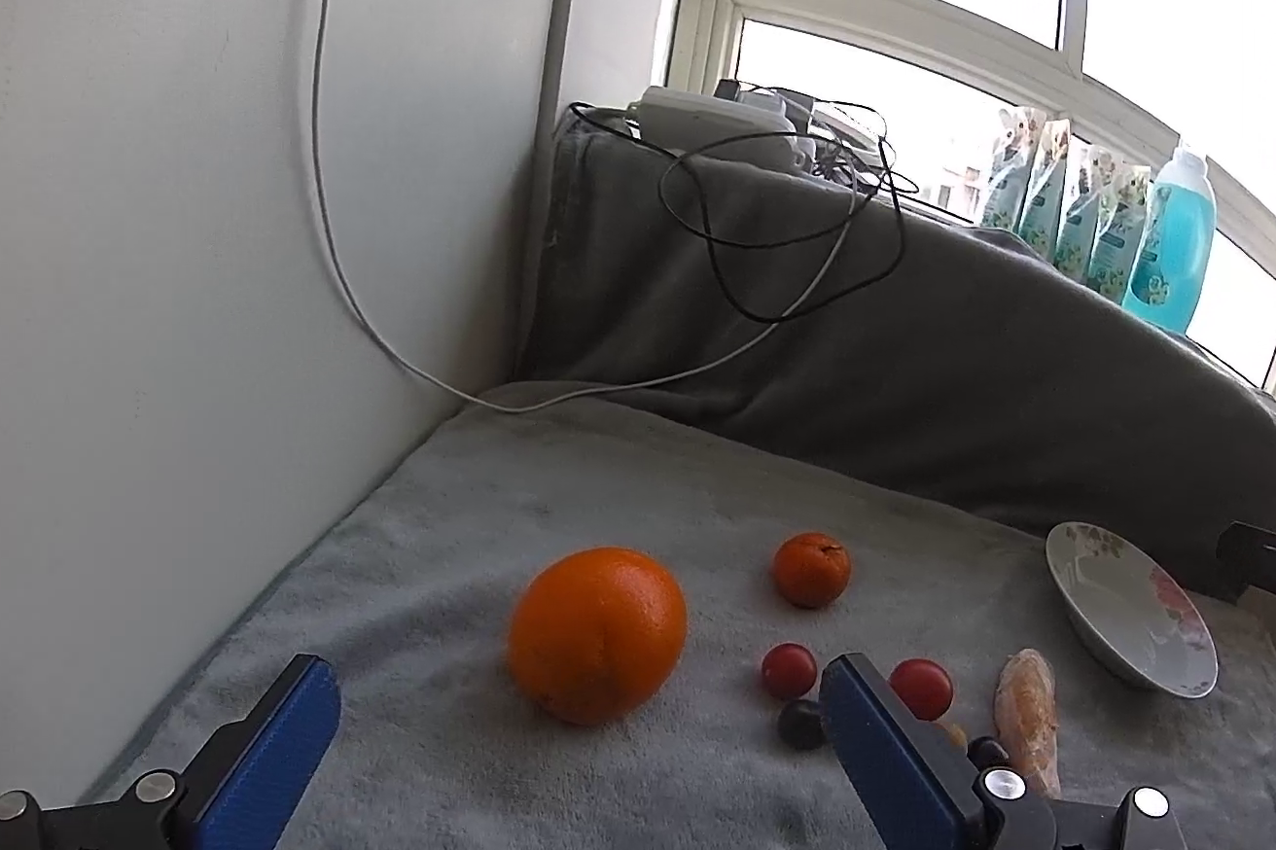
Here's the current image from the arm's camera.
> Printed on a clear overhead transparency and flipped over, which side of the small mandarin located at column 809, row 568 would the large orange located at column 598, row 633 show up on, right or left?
Right
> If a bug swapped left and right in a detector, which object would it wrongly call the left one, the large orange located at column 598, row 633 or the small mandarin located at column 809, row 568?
The small mandarin
